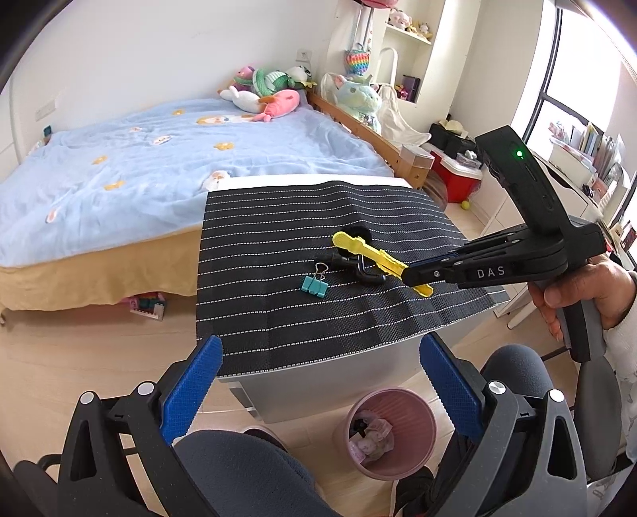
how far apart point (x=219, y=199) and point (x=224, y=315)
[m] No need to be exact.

0.21 m

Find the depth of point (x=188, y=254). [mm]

498 mm

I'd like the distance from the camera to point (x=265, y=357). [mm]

205 mm

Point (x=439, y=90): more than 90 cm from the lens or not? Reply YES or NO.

YES

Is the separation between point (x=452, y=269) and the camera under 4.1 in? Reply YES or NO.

NO

